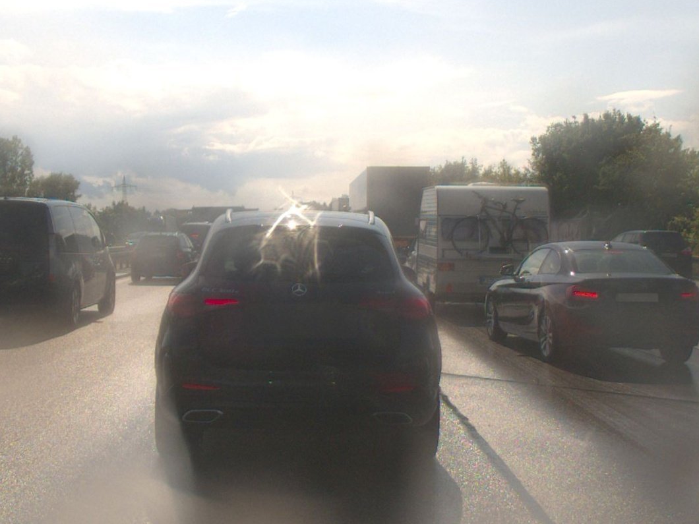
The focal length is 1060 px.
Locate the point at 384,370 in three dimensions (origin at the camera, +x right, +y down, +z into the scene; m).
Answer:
(0.20, 0.60, 6.28)

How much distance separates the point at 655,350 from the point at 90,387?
6.54 meters

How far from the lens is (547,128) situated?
7269 centimetres

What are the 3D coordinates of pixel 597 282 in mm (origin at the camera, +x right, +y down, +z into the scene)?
(2818, 222, 12260)

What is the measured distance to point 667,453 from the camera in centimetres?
771

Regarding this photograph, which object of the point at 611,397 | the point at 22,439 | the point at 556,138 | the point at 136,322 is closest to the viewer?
the point at 22,439

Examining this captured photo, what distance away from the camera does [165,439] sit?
260 inches

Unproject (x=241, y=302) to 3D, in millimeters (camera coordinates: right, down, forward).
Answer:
(-646, 228, 6308)

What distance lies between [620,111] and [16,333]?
5661 cm

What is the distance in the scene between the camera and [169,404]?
6.22 meters

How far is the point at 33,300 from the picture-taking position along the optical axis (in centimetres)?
1526

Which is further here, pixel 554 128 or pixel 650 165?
pixel 554 128

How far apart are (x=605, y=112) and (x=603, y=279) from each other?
57845 millimetres

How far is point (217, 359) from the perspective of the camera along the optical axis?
6.24 meters

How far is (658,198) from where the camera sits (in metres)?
61.7

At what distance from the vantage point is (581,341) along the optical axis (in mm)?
12425

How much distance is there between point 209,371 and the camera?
626cm

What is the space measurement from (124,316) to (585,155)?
4983 cm

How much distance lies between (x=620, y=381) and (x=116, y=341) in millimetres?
7140

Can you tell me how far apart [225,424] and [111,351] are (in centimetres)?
784

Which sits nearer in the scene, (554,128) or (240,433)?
(240,433)

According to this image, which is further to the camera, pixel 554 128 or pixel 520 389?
pixel 554 128

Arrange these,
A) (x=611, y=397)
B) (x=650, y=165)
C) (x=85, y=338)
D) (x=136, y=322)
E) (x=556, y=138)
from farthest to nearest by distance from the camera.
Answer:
(x=556, y=138), (x=650, y=165), (x=136, y=322), (x=85, y=338), (x=611, y=397)
